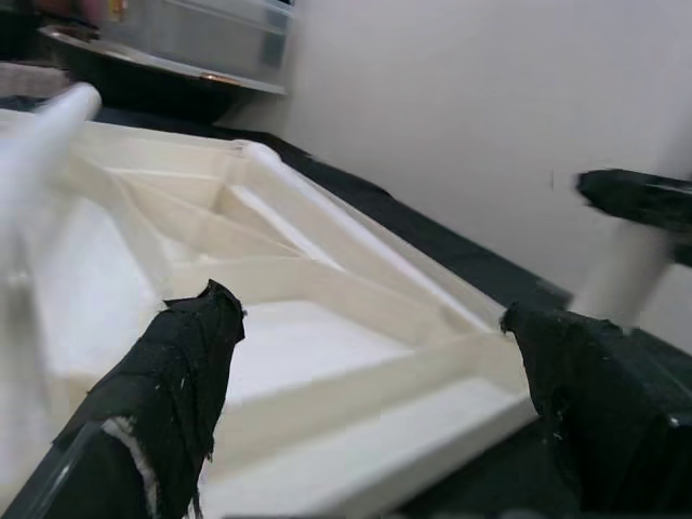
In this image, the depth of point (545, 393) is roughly 8.4 cm.
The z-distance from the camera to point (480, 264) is 55.3 cm.
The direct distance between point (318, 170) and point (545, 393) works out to 68.5 cm.
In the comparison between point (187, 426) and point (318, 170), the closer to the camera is point (187, 426).
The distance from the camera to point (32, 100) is 61.7 cm.
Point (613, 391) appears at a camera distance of 6.8 cm.
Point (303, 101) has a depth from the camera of 83.6 cm.
